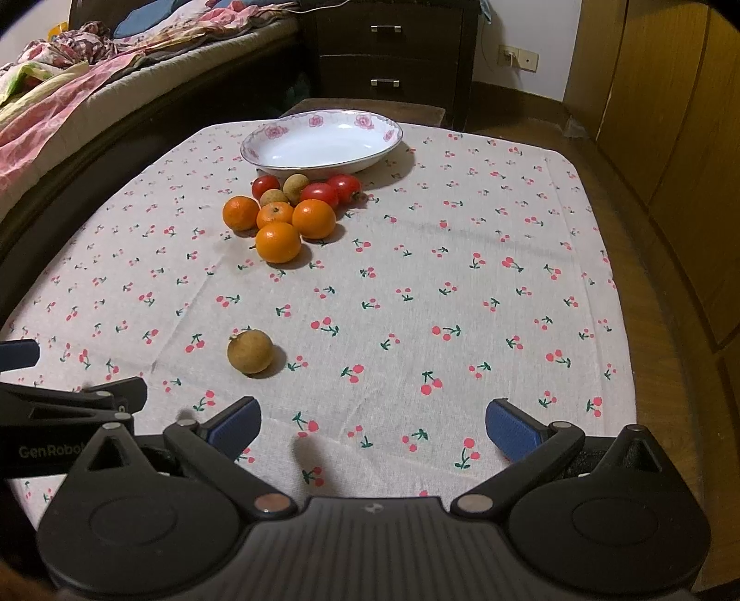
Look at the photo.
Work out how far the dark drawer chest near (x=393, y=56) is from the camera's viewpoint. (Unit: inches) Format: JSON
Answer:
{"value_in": 33.6}
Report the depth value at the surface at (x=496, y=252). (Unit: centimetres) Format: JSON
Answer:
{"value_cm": 27.2}
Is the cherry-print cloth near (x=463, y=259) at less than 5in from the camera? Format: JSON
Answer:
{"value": false}
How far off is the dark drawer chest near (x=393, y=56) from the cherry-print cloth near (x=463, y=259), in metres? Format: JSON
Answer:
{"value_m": 0.983}
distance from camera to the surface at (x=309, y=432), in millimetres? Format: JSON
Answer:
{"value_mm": 184}
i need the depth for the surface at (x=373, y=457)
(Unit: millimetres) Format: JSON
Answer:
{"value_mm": 175}
